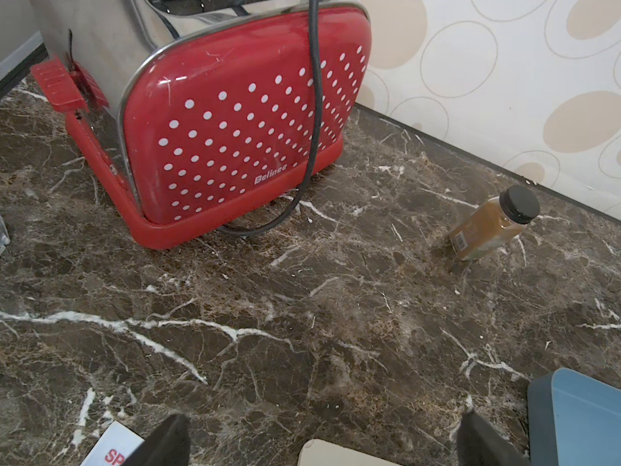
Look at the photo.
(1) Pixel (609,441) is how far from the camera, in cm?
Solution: 36
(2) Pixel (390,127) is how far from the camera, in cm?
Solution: 52
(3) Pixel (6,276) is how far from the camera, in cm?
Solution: 29
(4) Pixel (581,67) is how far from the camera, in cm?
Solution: 44
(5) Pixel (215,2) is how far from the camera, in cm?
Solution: 24
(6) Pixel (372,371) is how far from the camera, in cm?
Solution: 33
